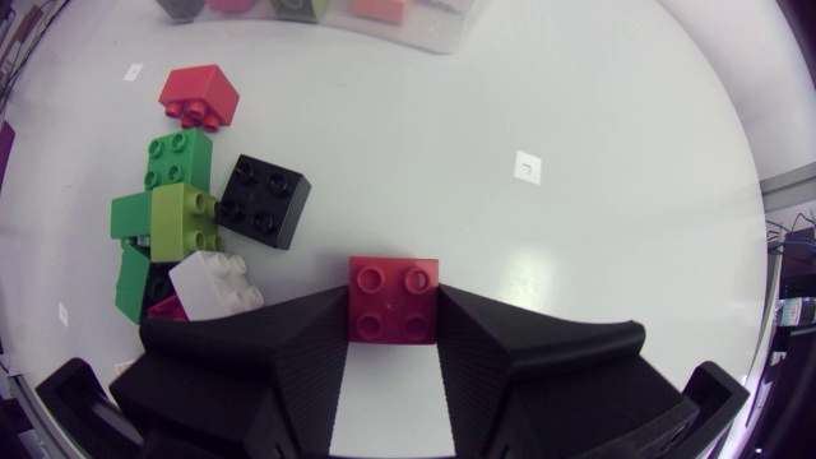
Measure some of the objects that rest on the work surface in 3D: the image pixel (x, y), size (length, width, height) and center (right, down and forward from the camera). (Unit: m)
1. black toy brick: [263, 202]; [0.034, 0.030, 0.022]; [-0.060, -0.010, 0.112] m

